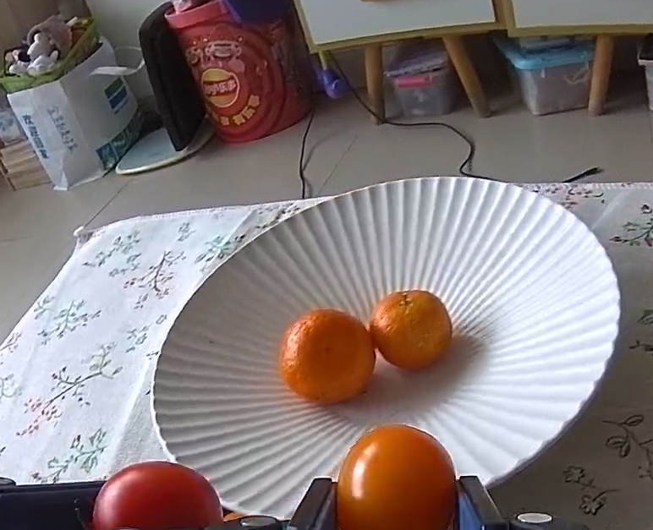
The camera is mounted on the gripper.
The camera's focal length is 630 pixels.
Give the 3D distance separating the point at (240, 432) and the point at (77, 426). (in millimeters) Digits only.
136
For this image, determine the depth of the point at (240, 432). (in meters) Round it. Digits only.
0.26
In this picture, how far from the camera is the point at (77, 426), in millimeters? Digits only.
336
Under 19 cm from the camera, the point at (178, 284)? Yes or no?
no
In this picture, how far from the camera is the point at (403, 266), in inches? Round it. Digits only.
13
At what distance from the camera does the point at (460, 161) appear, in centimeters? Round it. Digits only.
109
